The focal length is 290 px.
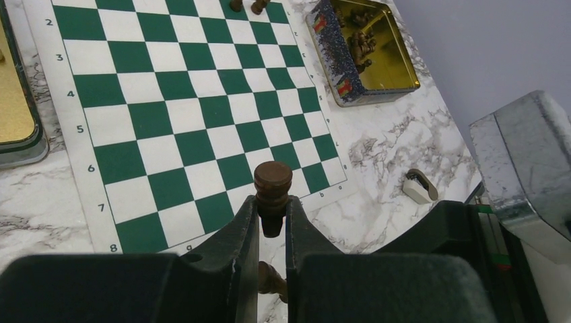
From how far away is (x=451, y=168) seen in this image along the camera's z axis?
0.612 metres

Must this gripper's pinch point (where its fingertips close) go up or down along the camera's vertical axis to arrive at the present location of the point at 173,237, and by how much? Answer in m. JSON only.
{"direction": "down", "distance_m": 0.052}

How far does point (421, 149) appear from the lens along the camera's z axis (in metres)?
0.569

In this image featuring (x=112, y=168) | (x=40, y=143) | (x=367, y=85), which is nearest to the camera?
(x=40, y=143)

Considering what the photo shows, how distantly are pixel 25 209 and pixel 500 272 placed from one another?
316mm

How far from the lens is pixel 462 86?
0.671 meters

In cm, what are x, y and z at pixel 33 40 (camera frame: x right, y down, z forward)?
(-23.3, -11.4, 26.4)

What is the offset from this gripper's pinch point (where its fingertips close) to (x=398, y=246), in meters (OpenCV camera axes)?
(0.068, 0.026, 0.010)

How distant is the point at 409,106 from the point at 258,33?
1.117 feet

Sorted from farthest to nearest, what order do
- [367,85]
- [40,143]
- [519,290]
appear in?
[367,85]
[40,143]
[519,290]

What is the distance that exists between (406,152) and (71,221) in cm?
50.2

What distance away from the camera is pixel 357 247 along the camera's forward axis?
41.0 cm

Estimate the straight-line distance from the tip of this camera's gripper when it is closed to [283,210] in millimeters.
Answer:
15

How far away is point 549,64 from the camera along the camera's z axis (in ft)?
1.818

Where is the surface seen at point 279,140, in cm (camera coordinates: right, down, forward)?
(-1.2, -3.2, 38.3)

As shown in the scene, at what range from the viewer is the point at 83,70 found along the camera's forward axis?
0.279m

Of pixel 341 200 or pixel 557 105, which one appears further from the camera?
pixel 341 200

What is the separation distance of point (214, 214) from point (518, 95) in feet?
2.175

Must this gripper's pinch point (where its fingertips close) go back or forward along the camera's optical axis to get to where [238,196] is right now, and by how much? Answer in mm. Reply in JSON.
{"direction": "forward", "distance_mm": 182}

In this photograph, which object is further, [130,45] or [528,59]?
[528,59]

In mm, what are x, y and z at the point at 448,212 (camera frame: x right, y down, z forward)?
(72, 21, 130)

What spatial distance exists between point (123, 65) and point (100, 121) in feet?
0.222

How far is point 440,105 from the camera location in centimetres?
66.3

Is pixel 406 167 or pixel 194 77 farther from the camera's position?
pixel 406 167

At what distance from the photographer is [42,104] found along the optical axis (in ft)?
0.838

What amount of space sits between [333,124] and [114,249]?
325mm

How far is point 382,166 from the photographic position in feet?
1.599
